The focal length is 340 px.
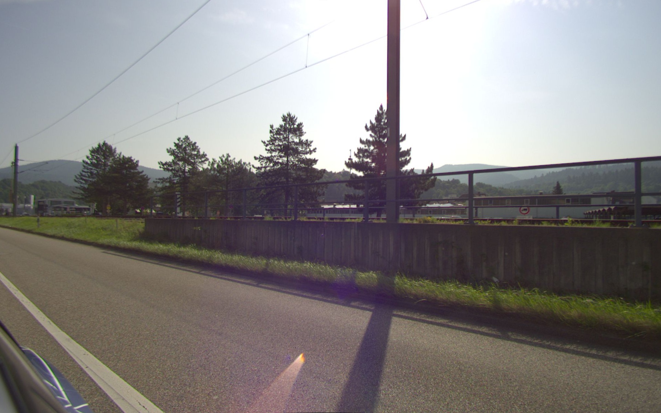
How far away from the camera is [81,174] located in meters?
73.5

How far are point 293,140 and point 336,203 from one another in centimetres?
2954

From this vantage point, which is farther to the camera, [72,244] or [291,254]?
[72,244]

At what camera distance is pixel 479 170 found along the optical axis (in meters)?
6.29

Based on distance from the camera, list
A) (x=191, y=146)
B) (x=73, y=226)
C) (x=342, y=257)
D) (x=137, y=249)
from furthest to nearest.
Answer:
(x=191, y=146)
(x=73, y=226)
(x=137, y=249)
(x=342, y=257)

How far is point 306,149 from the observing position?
3792 cm

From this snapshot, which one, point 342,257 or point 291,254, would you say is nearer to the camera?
point 342,257

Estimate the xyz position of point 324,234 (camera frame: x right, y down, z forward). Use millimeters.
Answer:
(-13, 696, 8546)

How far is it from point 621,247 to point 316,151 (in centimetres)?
3392

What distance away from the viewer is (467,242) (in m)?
6.28

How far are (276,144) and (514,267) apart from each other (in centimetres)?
3364

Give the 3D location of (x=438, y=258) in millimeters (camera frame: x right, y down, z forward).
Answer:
(2168, 1002, 6613)

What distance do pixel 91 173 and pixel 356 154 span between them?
65596 mm

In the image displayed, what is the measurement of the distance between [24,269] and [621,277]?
1330cm

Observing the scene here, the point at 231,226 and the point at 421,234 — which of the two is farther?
the point at 231,226

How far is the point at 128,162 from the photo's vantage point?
6701 centimetres

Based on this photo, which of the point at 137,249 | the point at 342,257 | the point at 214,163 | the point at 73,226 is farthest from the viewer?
the point at 214,163

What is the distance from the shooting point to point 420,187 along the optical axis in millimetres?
27195

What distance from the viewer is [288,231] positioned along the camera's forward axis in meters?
9.47

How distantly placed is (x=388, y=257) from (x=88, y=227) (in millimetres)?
20067

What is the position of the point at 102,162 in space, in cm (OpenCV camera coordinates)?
(-4741, -873, 7288)

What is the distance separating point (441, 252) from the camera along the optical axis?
6.66 meters

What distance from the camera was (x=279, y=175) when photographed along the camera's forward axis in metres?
35.0
